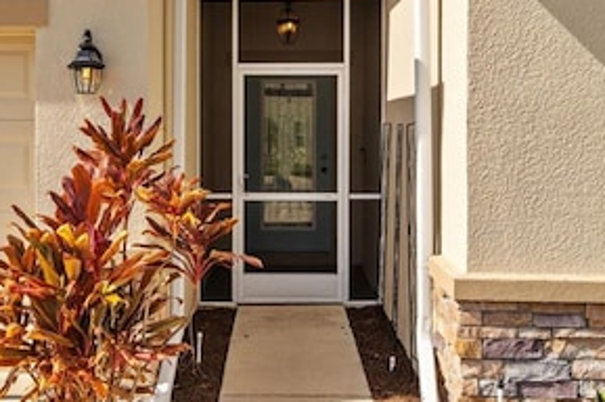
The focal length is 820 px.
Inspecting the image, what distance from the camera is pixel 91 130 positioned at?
4715 millimetres

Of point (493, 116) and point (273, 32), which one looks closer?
point (493, 116)

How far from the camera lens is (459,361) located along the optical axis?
4.93 meters

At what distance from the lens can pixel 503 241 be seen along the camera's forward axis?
4.90 metres

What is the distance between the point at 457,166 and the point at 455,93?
0.46 m

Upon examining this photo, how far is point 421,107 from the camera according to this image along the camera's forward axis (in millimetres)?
5655

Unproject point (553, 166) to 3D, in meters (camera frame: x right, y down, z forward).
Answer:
(1.46, -0.21, 4.88)

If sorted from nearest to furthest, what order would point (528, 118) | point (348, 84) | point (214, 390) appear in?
1. point (528, 118)
2. point (214, 390)
3. point (348, 84)

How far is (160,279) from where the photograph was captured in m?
5.18

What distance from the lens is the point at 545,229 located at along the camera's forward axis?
4.90m

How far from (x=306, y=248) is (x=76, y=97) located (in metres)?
3.88

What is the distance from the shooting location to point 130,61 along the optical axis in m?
5.33

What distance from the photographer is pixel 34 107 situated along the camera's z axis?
5436 mm

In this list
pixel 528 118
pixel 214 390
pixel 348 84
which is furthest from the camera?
pixel 348 84

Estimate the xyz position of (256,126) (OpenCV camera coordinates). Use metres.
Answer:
(-0.49, -0.79, 8.60)

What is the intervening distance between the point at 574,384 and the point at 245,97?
15.6ft

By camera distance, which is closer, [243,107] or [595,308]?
[595,308]

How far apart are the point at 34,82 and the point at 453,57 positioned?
2.76m

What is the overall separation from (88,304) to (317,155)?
4.52 meters

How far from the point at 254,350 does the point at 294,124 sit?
2.66 metres

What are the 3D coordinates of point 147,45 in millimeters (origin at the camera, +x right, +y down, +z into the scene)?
(-1036, -1043, 5388)

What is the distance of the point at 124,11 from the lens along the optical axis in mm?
5306

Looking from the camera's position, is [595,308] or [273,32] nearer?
[595,308]
